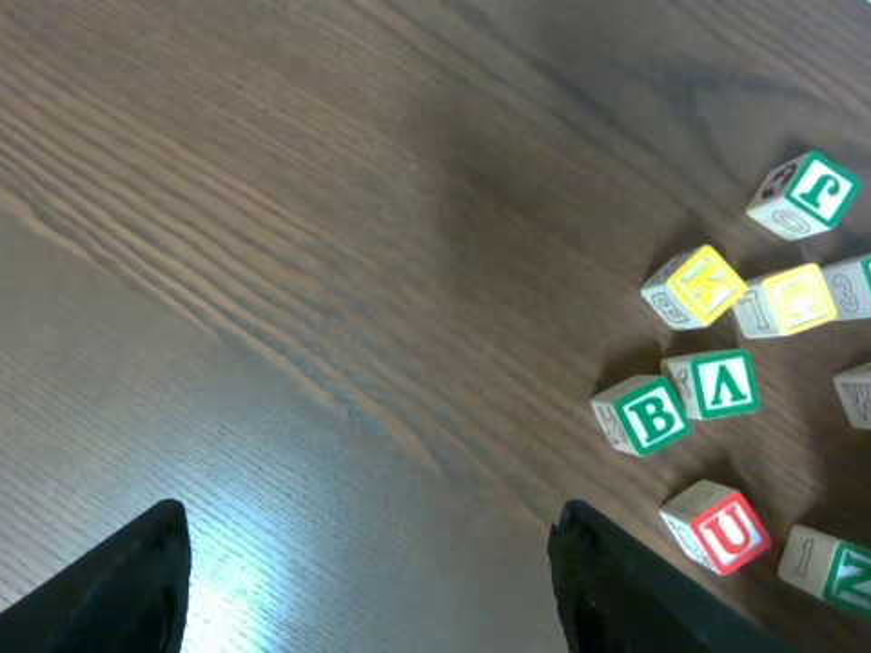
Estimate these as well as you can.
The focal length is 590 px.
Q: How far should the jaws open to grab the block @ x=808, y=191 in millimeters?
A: 41 mm
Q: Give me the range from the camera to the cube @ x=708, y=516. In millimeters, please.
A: 279 mm
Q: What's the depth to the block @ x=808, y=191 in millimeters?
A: 290 mm
